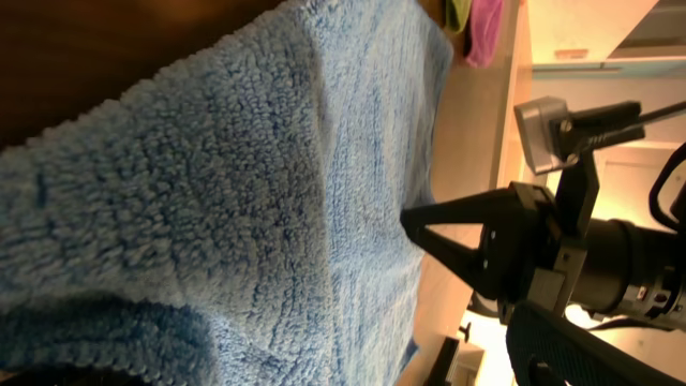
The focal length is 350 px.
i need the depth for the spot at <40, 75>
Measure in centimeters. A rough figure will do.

About 6 centimeters

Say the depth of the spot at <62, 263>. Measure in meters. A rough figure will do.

About 0.06 meters

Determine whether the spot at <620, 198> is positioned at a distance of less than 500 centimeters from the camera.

Yes

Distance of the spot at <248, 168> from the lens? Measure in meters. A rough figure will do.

About 0.10 meters

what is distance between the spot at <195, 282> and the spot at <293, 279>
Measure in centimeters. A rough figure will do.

About 4 centimeters

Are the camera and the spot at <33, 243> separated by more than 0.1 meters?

No

